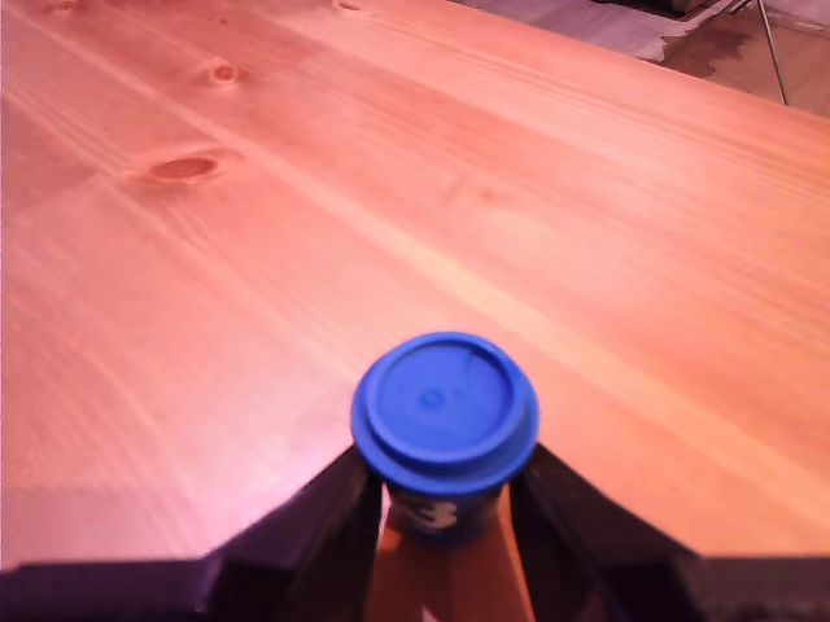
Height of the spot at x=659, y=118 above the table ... 0.0 cm
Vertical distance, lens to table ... 13.2 cm
